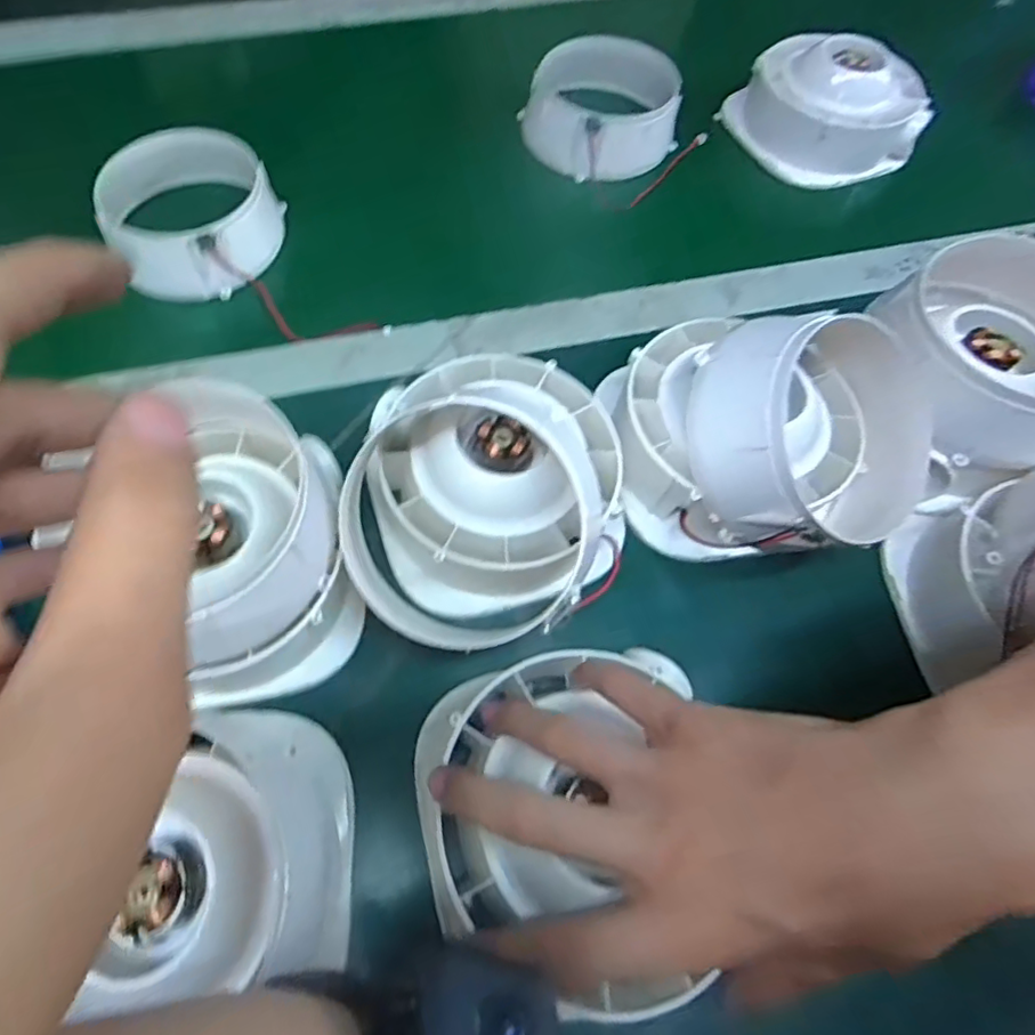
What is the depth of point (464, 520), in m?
0.322
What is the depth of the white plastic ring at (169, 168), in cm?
47.8
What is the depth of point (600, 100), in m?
0.524
